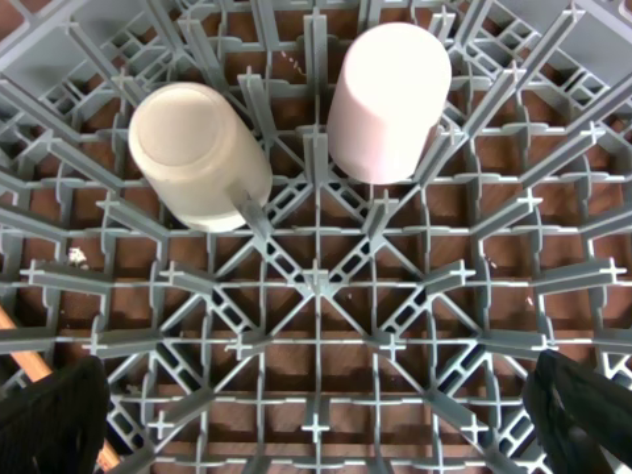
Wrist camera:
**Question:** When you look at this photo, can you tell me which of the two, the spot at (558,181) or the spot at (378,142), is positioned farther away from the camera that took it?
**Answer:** The spot at (558,181).

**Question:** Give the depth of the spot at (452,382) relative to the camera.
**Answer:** 28.8 centimeters.

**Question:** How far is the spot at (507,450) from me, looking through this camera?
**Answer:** 27.3 centimeters.

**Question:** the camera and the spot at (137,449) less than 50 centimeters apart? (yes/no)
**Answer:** Yes.

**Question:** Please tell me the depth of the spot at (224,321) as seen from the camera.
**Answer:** 29.9 centimeters.

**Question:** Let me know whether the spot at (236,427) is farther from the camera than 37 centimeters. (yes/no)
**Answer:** No.

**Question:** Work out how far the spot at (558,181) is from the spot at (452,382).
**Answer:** 16.2 centimeters.

